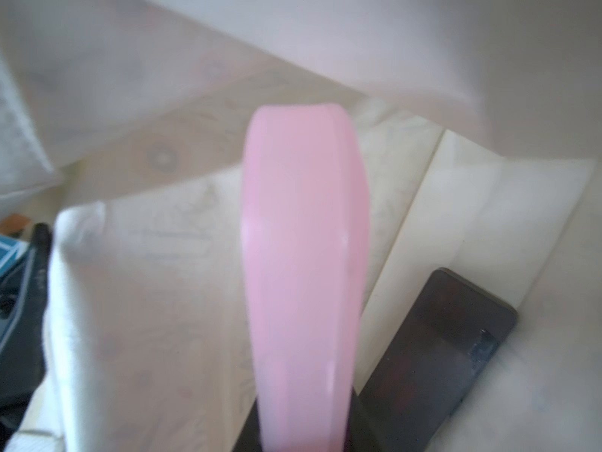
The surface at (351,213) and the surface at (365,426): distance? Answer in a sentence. The straight-line distance between the surface at (351,213) and the surface at (365,426) is 5.5cm.
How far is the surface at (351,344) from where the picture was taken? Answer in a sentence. The surface at (351,344) is at a depth of 5.5cm.
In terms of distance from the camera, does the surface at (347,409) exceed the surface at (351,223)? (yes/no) Yes.
